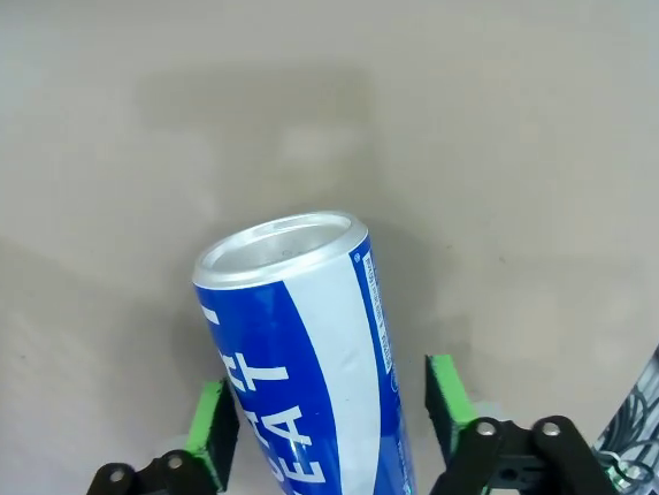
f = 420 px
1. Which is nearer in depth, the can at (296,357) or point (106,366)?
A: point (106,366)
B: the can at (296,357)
B
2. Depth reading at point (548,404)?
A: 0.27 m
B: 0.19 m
B
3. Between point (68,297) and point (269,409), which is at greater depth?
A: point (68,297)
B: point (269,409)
A
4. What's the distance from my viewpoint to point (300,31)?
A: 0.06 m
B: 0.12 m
B
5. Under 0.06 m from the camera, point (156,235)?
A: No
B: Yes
A
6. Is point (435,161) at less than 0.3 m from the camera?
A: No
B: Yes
B
